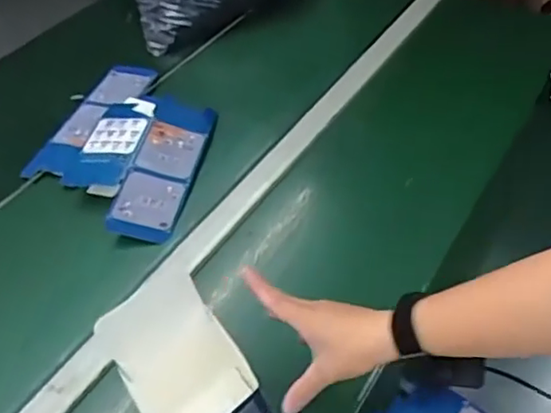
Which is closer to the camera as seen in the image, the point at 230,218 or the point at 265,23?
the point at 230,218

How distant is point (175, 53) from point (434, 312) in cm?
69.1

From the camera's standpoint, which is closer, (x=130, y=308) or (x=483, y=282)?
(x=483, y=282)

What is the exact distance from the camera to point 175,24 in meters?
0.968

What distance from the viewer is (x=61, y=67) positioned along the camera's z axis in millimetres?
1085

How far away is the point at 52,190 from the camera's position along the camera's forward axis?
0.809 metres

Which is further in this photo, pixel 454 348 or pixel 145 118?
pixel 145 118

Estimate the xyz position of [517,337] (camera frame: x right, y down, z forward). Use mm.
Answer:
(178, 97, 425)

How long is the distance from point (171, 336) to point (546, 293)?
400mm

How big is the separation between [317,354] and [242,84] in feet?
2.156

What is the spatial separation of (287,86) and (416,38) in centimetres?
24.9

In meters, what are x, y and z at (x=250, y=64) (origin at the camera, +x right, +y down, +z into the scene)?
(-0.041, -0.251, 1.048)

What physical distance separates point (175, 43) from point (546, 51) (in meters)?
0.627

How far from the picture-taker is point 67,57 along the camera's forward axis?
1.079 m

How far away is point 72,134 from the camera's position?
0.881 m

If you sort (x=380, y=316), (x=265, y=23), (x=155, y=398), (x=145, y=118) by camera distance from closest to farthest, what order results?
(x=380, y=316) < (x=155, y=398) < (x=145, y=118) < (x=265, y=23)

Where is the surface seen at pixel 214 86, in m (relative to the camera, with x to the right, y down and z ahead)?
(-0.103, -0.210, 1.043)

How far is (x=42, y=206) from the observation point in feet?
2.621

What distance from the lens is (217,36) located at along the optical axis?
100.4 centimetres

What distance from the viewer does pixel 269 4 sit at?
1007mm

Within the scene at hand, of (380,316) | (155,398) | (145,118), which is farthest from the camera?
(145,118)

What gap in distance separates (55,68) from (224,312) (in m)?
0.728

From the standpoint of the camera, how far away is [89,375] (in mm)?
652
